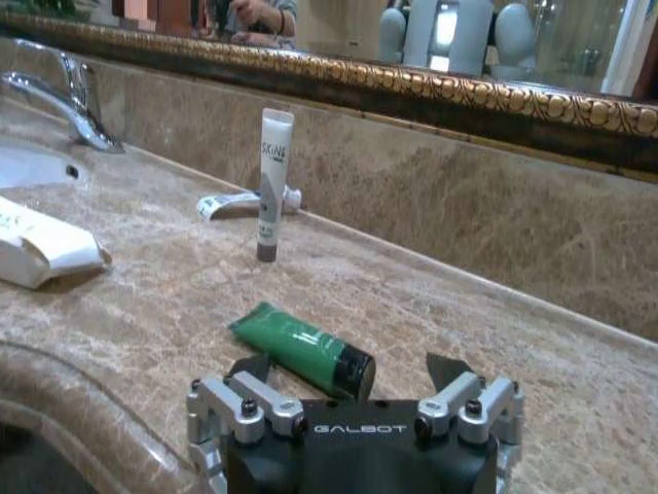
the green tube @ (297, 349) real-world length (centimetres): 10
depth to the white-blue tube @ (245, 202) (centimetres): 46
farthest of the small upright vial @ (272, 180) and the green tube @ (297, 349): small upright vial
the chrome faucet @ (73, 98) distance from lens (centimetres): 63
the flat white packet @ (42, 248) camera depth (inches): 9
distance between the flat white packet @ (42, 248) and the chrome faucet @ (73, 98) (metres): 0.55
